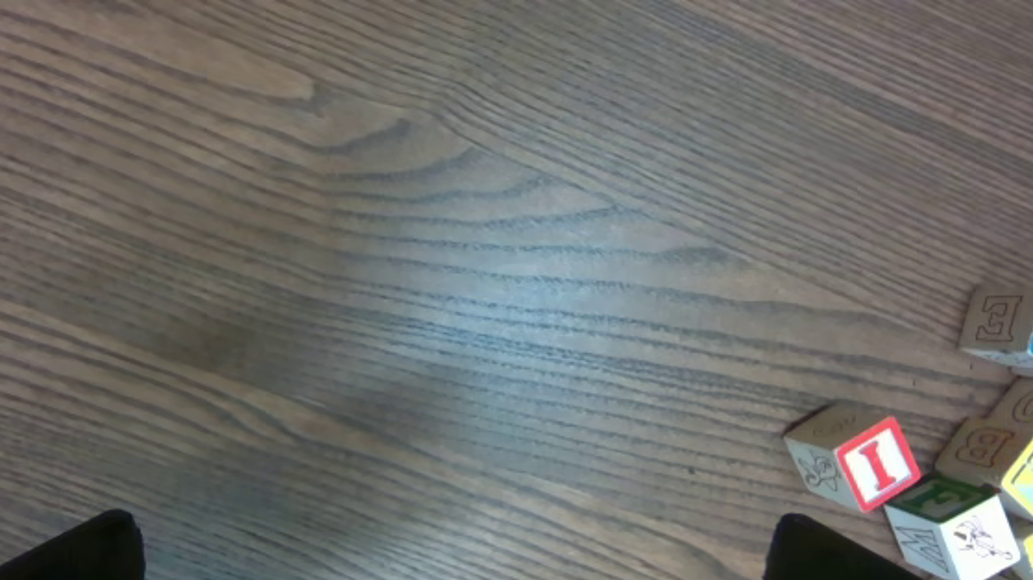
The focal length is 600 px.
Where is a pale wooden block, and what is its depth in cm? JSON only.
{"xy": [847, 444], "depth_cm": 23.5}
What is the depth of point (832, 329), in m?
0.267
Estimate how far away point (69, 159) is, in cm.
22.7
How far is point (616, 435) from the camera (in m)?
0.256
